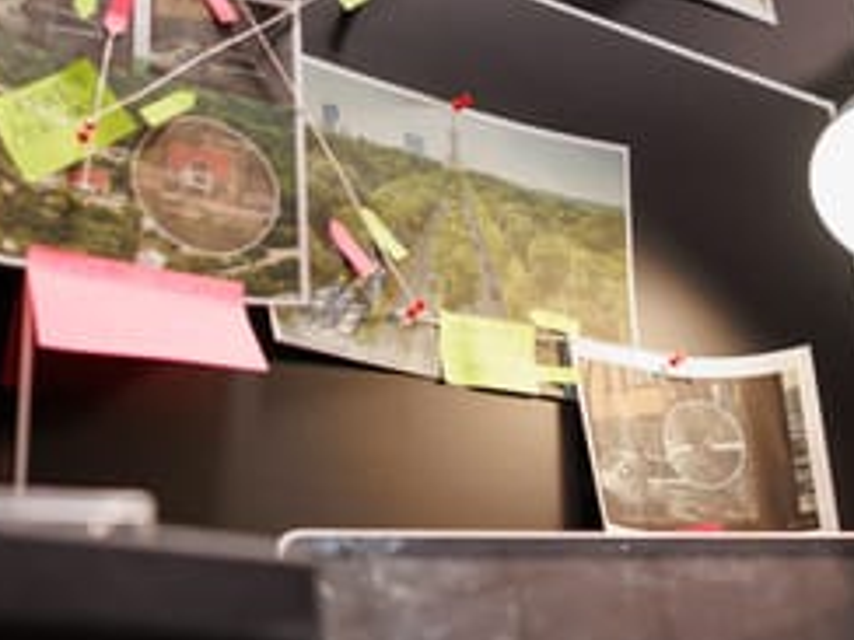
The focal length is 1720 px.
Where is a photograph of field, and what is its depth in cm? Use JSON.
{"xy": [145, 82], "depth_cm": 101.0}
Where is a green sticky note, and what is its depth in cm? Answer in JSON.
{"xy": [57, 120], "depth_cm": 96.7}
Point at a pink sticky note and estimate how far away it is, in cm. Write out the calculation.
Pixel: (138, 313)
Endpoints: (26, 288), (260, 344)
Size in the image = √((260 − 26)² + (344 − 288)²) = 241 px
Actual size ≈ 13.3 cm
Distance = focal length × actual size / size in the image = 1720 × 13.3 / 241 = 94.9 cm
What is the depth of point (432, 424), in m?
1.076
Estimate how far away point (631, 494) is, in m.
1.135
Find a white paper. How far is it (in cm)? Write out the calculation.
Pixel: (705, 438)
Endpoints: (582, 407), (831, 477)
Size in the image = √((831 − 582)² + (477 − 407)²) = 259 px
Actual size ≈ 17.8 cm
Distance = focal length × actual size / size in the image = 1720 × 17.8 / 259 = 118.2 cm
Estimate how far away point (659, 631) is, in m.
0.920
